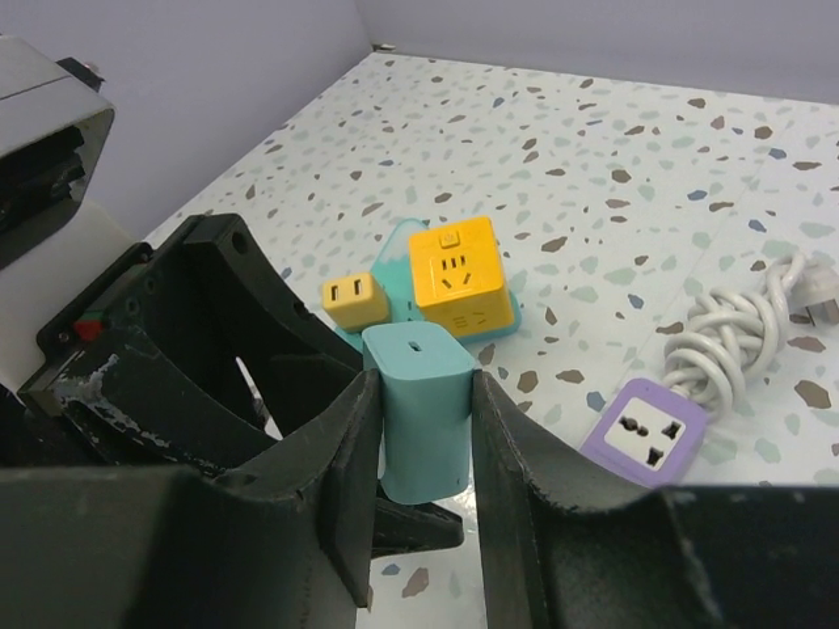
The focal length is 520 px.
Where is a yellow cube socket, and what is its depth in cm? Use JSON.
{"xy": [462, 294], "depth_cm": 32.9}
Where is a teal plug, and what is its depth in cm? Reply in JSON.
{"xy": [426, 367], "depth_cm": 14.2}
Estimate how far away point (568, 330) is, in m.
0.393
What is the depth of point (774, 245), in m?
0.387
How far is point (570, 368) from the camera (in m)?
0.373
